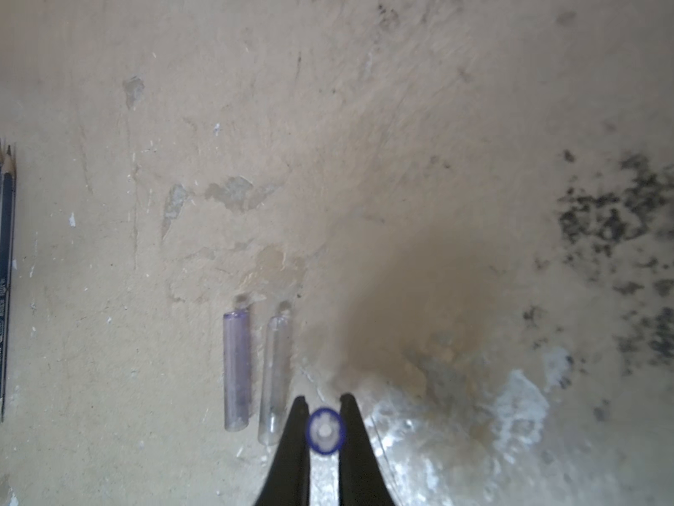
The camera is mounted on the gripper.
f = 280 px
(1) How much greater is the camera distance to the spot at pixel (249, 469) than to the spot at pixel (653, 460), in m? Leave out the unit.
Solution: 0.040
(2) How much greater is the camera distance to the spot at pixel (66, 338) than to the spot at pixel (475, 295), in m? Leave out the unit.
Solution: 0.068
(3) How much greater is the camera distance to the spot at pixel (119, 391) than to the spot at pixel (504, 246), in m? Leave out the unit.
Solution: 0.055
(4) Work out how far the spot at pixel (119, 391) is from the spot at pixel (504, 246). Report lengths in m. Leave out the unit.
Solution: 0.202
